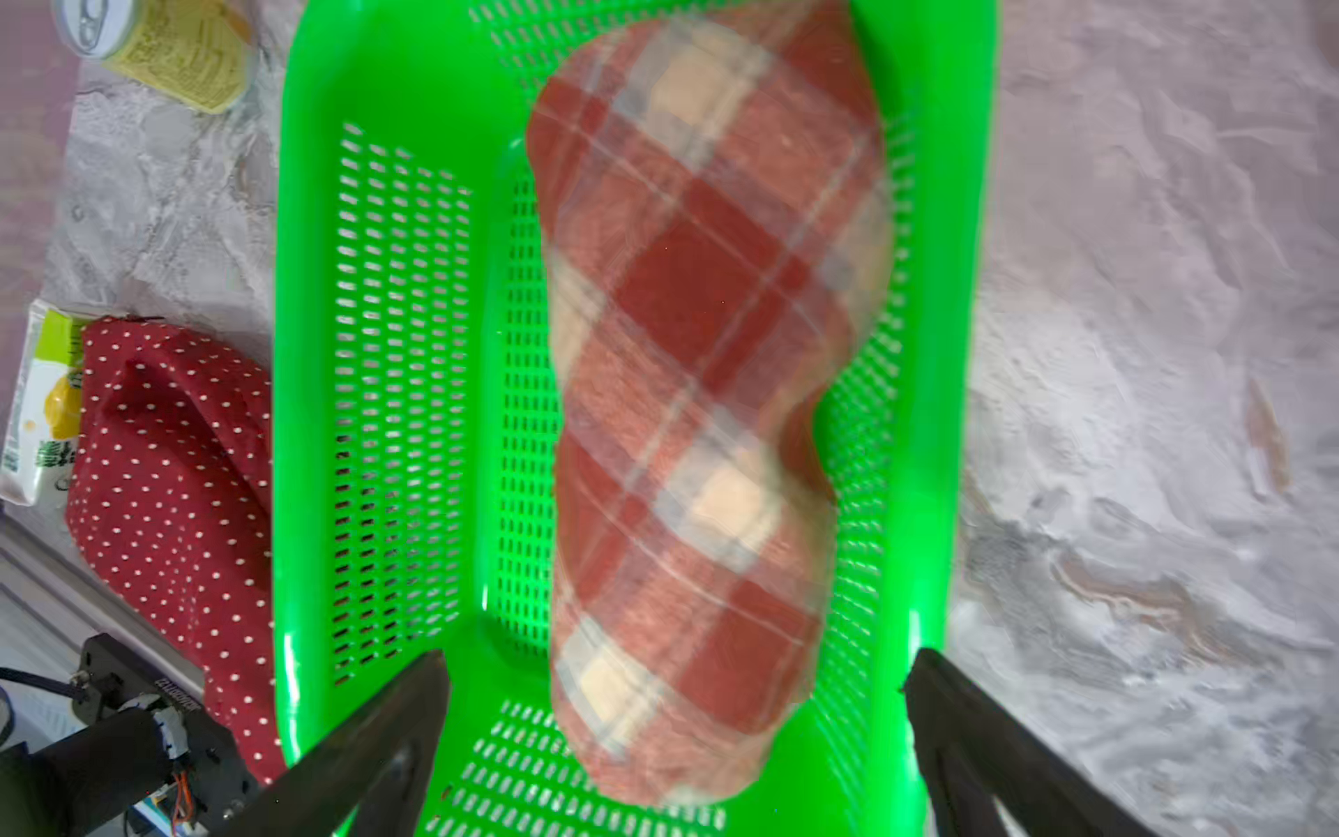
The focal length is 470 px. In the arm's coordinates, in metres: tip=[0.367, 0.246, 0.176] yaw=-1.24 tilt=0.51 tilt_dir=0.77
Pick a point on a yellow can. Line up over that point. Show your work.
Yellow can: at (183, 44)
Going straight down, the gripper lands at: (718, 567)
Offset right in the picture: about -0.340 m
Offset up in the picture: about 0.256 m
Picture right, in the arm's axes = (cos(yaw), sin(yaw)) = (cos(-1.24), sin(-1.24)) = (0.325, -0.946)
Picture up, in the arm's axes = (-sin(yaw), cos(yaw)) = (0.946, 0.325)
Move = offset right * picture right + offset up * picture up = -0.340 * (0.325, -0.946) + 0.256 * (0.946, 0.325) = (0.132, 0.405) m
New position = tip + move = (0.367, 0.246) + (0.132, 0.405) = (0.499, 0.651) m
Distance to move = sqrt(0.132^2 + 0.405^2) = 0.426 m
Lined up before the move (within 0.02 m)? 0.426 >= 0.02, so no
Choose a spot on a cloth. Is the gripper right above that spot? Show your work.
Cloth: at (704, 134)
Going straight down, the gripper lands at: (718, 567)
Offset right in the picture: about -0.004 m
Offset up in the picture: about 0.135 m
Picture right, in the arm's axes = (cos(yaw), sin(yaw)) = (cos(-1.24), sin(-1.24)) = (0.325, -0.946)
Picture up, in the arm's axes = (-sin(yaw), cos(yaw)) = (0.946, 0.325)
Move = offset right * picture right + offset up * picture up = -0.004 * (0.325, -0.946) + 0.135 * (0.946, 0.325) = (0.126, 0.048) m
New position = tip + move = (0.367, 0.246) + (0.126, 0.048) = (0.493, 0.294) m
Distance to move = sqrt(0.126^2 + 0.048^2) = 0.135 m
Lined up (within 0.02 m)? 0.135 >= 0.02, so no
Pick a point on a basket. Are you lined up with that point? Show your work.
Basket: at (415, 399)
Going straight down, the gripper lands at: (718, 567)
Offset right in the picture: about -0.170 m
Offset up in the picture: about 0.054 m
Picture right, in the arm's axes = (cos(yaw), sin(yaw)) = (cos(-1.24), sin(-1.24)) = (0.325, -0.946)
Picture up, in the arm's axes = (-sin(yaw), cos(yaw)) = (0.946, 0.325)
Move = offset right * picture right + offset up * picture up = -0.170 * (0.325, -0.946) + 0.054 * (0.946, 0.325) = (-0.004, 0.178) m
New position = tip + move = (0.367, 0.246) + (-0.004, 0.178) = (0.363, 0.424) m
Distance to move = sqrt((-0.004)^2 + 0.178^2) = 0.178 m
Lined up (within 0.02 m)? 0.178 >= 0.02, so no
